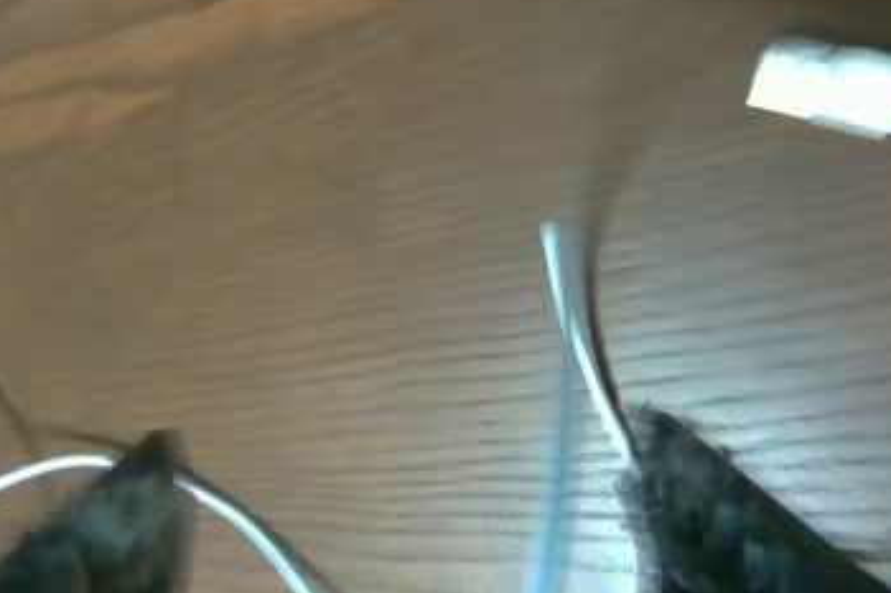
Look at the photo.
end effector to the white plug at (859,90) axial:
3.3 inches
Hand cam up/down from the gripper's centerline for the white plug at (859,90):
up
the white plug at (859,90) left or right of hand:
right
